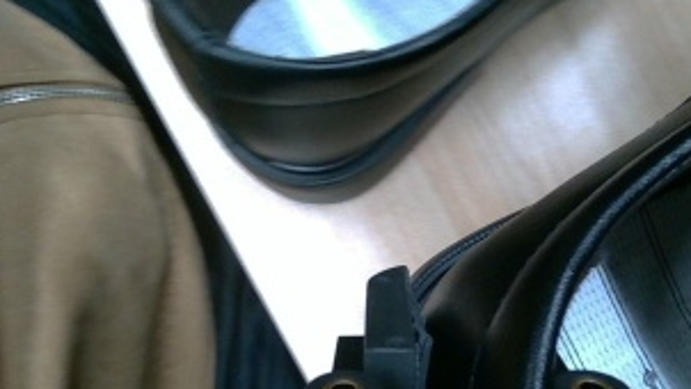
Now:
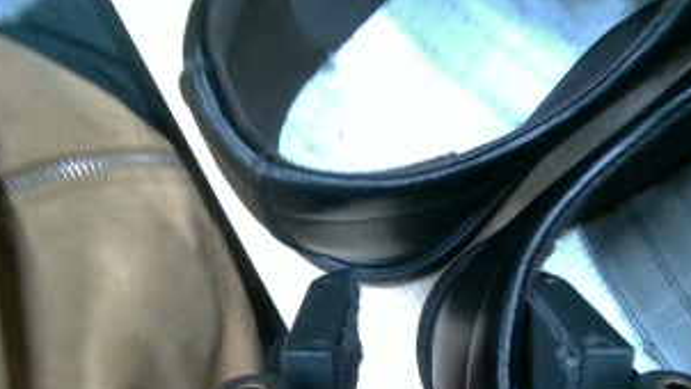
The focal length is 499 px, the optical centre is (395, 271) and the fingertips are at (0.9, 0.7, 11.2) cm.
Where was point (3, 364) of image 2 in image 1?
out of view
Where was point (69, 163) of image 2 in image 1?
[18, 92]
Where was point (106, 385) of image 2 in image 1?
[60, 296]
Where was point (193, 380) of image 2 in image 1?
[143, 303]
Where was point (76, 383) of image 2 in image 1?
[30, 294]
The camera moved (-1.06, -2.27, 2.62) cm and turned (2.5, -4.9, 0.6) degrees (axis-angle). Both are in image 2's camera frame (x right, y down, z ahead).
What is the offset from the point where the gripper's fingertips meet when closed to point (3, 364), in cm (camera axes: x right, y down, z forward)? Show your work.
Same point in image 1: out of view, so can't triangulate
Estimated depth ≈ 16.9 cm
Right of the camera = (x − centre x) × depth ÷ focal length = (3 − 395) × 16.9 ÷ 499 = -13.3 cm
Down from the camera = (y − centre y) × depth ÷ focal length = (364 − 271) × 16.9 ÷ 499 = 3.1 cm
From the fingertips = (right, down, depth) − fingertips = (-13.3, 3.1, 16.9) − (0.9, 0.7, 11.2) = (-14.2, 2.4, 5.7) cm
Would closing now pinch that exact spot? no
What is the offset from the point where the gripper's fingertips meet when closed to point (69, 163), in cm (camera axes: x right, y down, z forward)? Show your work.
Same point in image 1: (18, 92)
Lens distortion: small
Without the rotation = (18, 92) rotated by (-2.5, 4.9, -0.6) degrees = (84, 129)
Disparity in y = 129 − 163 = -34 px
Pixels from centre = 129 − 271 = -142 px
Depth = (focal length × move down − pixels from centre × move ahead) ÷ disparity = (499 × (-2.27) − (-142) × 2.62) ÷ (-34) = (-1132.73 − (-372.04)) ÷ (-34) = -760.69 ÷ (-34) = 22.4 cm
Right of the camera ≈ -14.8 cm
Down from the camera ≈ -4.9 cm
From the fingertips = (right, down, depth) − fingertips = (-14.8, -4.9, 22.4) − (0.9, 0.7, 11.2) = (-15.7, -5.6, 11.2) cm
Would closing now pinch that exact spot? no
